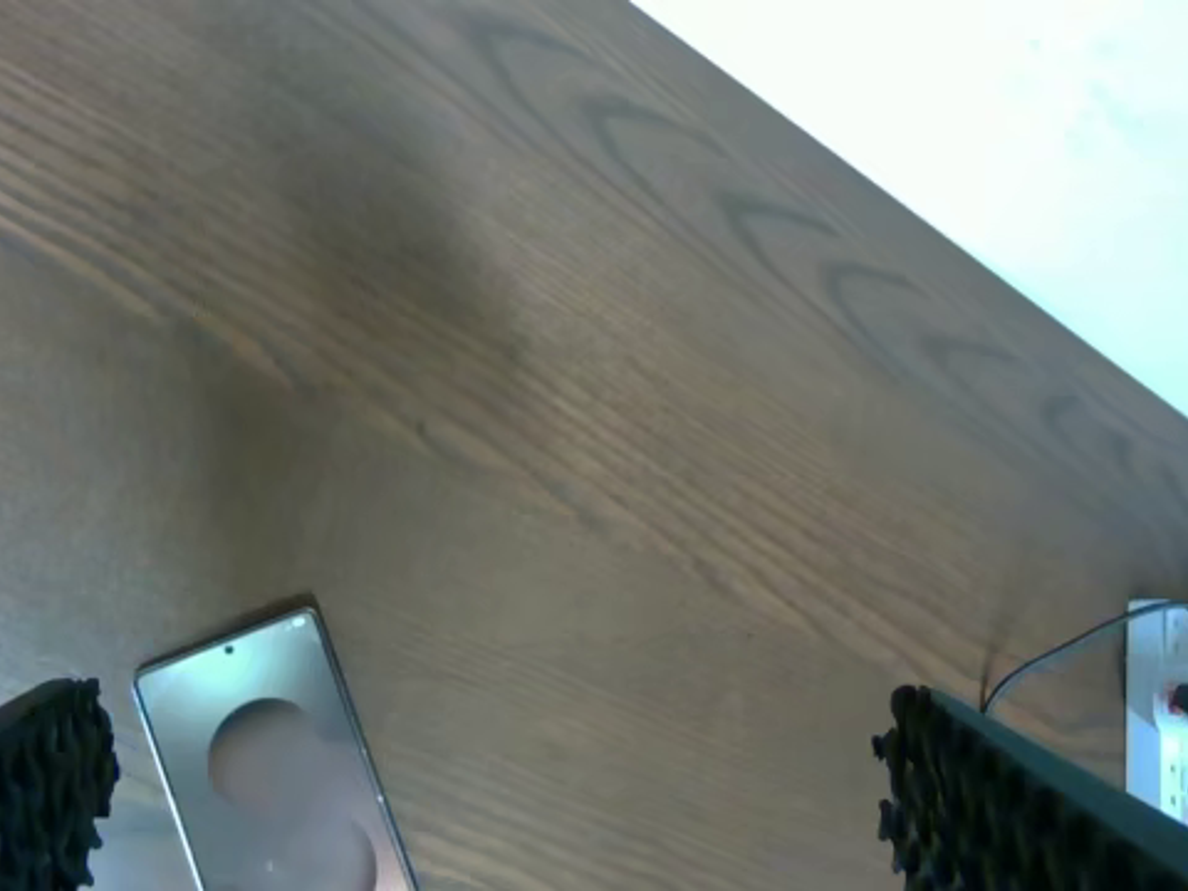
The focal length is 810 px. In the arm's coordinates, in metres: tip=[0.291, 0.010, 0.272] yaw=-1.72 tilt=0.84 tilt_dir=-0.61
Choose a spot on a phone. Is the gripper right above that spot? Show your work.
Phone: pixel (243, 701)
Going straight down, the gripper lands at: (215, 686)
Gap right in the image ~ 0.012 m
Gap up in the image ~ -0.006 m
Image right, in the arm's axes = (cos(yaw), sin(yaw)) = (cos(-1.72), sin(-1.72)) = (-0.149, -0.989)
Image up, in the arm's axes = (-sin(yaw), cos(yaw)) = (0.989, -0.149)
Move = gap right * image right + gap up * image up = 0.012 * (-0.149, -0.989) + (-0.006) * (0.989, -0.149) = (-0.008, -0.011) m
Target = tip + move = (0.291, 0.010) + (-0.008, -0.011) = (0.283, -0.001) m
Distance to move = sqrt((-0.008)**2 + (-0.011)**2) = 0.014 m
Lined up (within 0.02 m)? 0.014 < 0.02, so yes
